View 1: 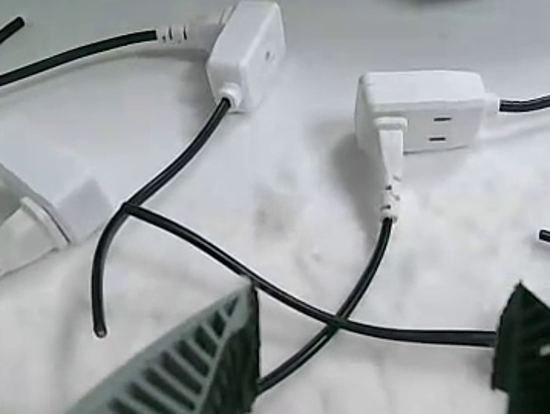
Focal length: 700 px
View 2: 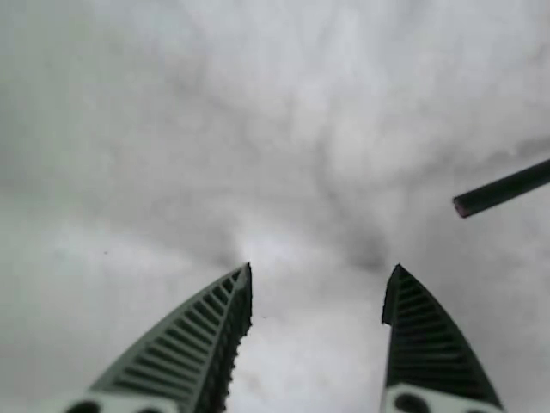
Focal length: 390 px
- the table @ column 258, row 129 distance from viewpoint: 97 mm.
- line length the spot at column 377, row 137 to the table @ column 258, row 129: 30 mm.
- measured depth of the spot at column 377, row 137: 98 mm.
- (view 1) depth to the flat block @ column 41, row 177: 220 mm.
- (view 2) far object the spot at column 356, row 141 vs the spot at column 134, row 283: The spot at column 134, row 283.
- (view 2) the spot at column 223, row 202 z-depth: 109 mm.
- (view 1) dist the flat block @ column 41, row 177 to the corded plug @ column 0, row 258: 28 mm.
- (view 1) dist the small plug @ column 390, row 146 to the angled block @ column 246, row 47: 66 mm.
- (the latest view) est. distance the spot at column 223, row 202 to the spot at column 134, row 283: 44 mm.
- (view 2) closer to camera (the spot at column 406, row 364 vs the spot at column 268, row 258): The spot at column 406, row 364.
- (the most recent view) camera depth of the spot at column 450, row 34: 85 mm.
